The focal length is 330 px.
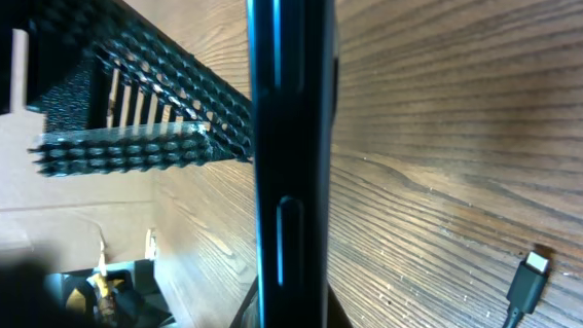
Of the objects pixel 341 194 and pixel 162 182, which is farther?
pixel 162 182

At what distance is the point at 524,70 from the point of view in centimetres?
14.7

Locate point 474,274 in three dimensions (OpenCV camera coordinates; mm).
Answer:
(96, 57, 169)

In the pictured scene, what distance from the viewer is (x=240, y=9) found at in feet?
1.293

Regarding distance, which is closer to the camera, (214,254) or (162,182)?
(214,254)

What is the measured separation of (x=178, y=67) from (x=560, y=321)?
185mm

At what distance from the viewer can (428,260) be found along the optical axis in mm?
193

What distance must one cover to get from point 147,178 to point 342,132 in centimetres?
72.3

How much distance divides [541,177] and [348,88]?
137mm

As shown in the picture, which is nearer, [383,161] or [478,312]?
[478,312]

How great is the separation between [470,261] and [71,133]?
189mm

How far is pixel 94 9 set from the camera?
10.6cm

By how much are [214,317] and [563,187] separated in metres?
0.490

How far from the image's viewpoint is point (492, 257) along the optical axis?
6.37 inches

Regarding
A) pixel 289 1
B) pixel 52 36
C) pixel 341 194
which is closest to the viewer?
pixel 289 1

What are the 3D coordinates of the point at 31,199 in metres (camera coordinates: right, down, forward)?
(-0.568, 0.079, 0.740)

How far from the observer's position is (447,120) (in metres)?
0.179

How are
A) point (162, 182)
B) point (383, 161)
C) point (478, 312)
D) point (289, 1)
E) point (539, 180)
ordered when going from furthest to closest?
point (162, 182) > point (383, 161) > point (478, 312) > point (539, 180) > point (289, 1)

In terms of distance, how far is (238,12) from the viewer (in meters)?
0.399

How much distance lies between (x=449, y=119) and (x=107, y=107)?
16.2cm

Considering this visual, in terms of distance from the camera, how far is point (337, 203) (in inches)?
10.18

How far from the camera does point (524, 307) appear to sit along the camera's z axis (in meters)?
0.144

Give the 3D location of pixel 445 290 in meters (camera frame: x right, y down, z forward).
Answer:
(0.087, 0.071, 0.184)
